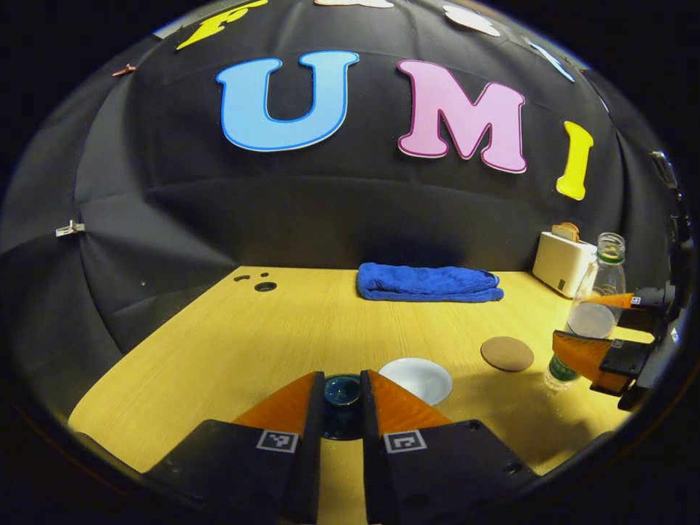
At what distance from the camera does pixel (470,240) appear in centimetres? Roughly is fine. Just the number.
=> 58
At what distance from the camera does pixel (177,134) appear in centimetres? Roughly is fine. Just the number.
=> 39
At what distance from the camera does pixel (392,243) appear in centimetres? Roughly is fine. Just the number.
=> 60
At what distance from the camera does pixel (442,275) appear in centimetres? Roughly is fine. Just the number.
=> 59
